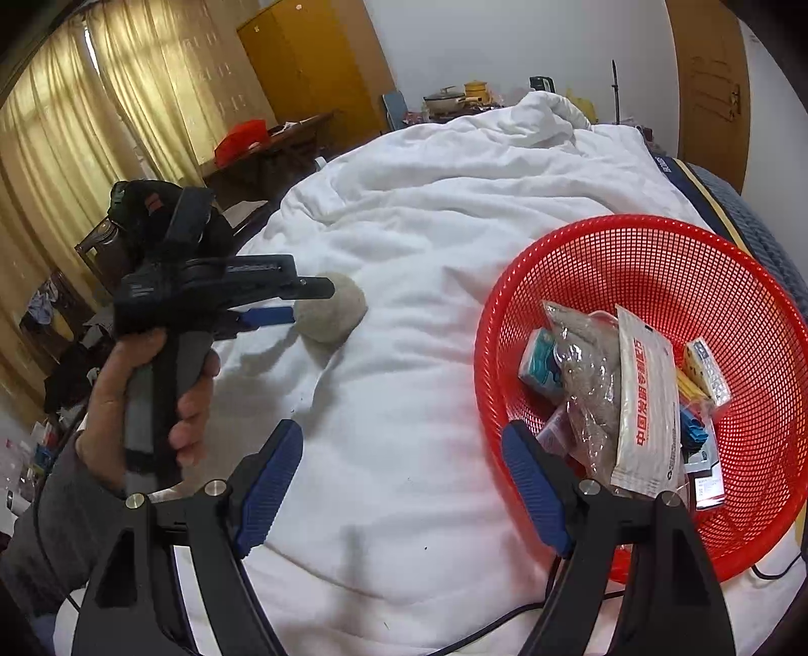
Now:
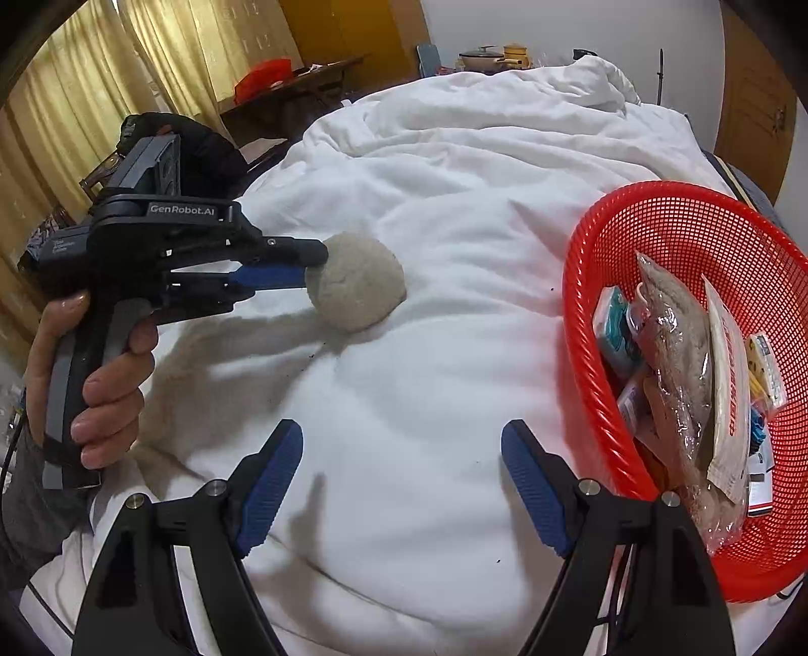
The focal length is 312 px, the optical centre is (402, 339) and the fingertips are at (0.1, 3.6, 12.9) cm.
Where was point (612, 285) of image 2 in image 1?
[539, 326]
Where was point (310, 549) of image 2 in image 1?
[295, 549]
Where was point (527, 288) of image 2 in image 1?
[456, 343]
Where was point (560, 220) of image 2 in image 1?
[487, 277]
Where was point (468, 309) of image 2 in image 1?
[402, 367]
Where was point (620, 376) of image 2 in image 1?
[554, 403]
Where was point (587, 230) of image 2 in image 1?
[501, 288]
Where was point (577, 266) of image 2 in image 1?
[487, 325]
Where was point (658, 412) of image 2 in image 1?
[579, 431]
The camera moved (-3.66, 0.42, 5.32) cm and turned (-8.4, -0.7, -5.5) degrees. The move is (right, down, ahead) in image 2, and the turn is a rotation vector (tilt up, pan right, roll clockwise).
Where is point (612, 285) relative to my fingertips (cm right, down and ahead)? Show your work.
Match in image 1: (539, 326)
Lens distortion: too large to triangulate
Estimated depth ≈ 21.4 cm
Right of the camera ≈ 17.5 cm
Down from the camera ≈ -4.5 cm
From the fingertips = (right, down, depth) − fingertips = (17.5, -4.5, 21.4) − (0.1, 3.6, 12.9) = (17.4, -8.1, 8.5) cm
Between the fingers? no
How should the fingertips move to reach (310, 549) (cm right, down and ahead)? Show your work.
Match in image 1: (295, 549)
Lens distortion: too large to triangulate
Estimated depth ≈ 11.1 cm
Right of the camera ≈ -4.1 cm
Down from the camera ≈ 9.4 cm
From the fingertips = (right, down, depth) − fingertips = (-4.1, 9.4, 11.1) − (0.1, 3.6, 12.9) = (-4.2, 5.8, -1.8) cm
Between the fingers? no
